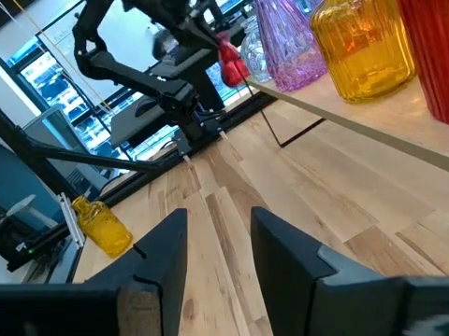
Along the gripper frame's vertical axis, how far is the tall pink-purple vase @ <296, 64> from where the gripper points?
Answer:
4.7 cm up.
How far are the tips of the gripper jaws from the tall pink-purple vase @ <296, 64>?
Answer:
27.9 cm.
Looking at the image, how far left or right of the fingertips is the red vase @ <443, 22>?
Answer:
11.2 cm right.
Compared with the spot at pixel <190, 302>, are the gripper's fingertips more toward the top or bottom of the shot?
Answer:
Top.
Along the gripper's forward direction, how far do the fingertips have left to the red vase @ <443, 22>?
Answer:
6.6 cm.
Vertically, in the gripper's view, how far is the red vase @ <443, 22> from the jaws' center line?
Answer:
7.1 cm up.
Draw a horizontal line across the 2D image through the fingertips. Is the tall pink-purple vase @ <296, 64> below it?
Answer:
No.
